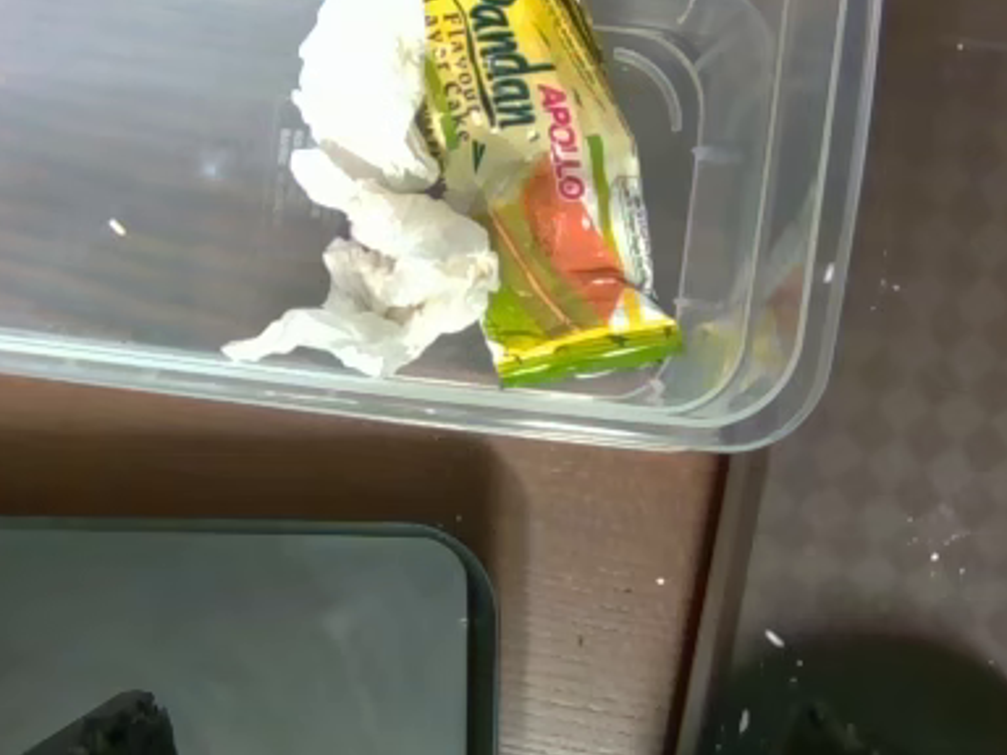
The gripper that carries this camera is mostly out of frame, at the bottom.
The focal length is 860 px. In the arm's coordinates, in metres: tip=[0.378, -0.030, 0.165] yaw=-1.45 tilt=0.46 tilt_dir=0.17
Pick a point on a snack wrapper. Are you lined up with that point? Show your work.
Snack wrapper: at (528, 135)
Where the gripper would land: (480, 553)
Error right in the image ≈ 0.012 m
Error up in the image ≈ 0.121 m
Image right, in the arm's axes = (cos(yaw), sin(yaw)) = (cos(-1.45), sin(-1.45)) = (0.121, -0.993)
Image up, in the arm's axes = (-sin(yaw), cos(yaw)) = (0.993, 0.121)
Move = error right × image right + error up × image up = 0.012 × (0.121, -0.993) + 0.121 × (0.993, 0.121) = (0.122, 0.003) m
Goal = tip + move = (0.378, -0.030) + (0.122, 0.003) = (0.500, -0.027) m
Length of the move = √(0.122² + 0.003²) = 0.122 m
Lined up (within 0.02 m)? 0.122 ≥ 0.02, so no
